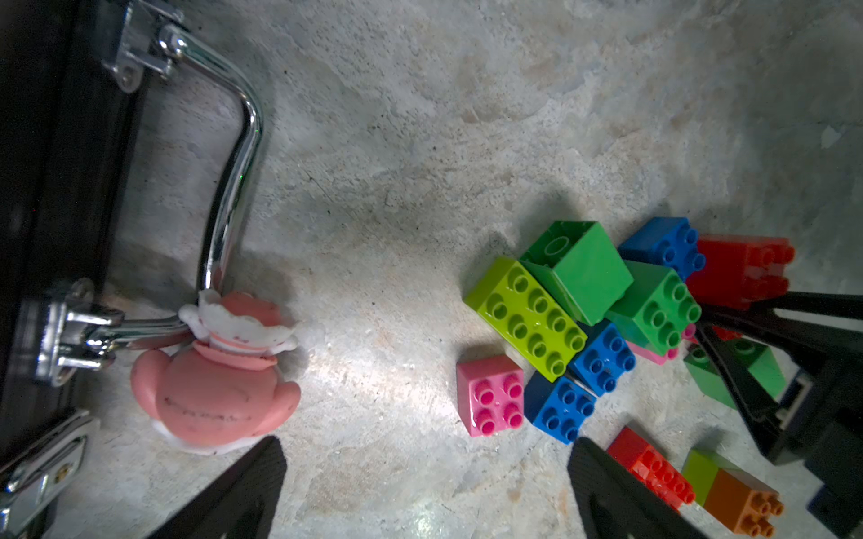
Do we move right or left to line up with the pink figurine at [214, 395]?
left
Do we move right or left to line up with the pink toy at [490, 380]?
right
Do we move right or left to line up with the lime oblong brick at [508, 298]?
right
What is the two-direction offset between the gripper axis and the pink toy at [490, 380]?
right 33 mm; down 28 mm
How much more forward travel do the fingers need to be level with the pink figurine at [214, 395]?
17 mm
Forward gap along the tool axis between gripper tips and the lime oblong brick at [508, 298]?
66 mm
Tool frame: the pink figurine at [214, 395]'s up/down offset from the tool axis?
up 2 mm
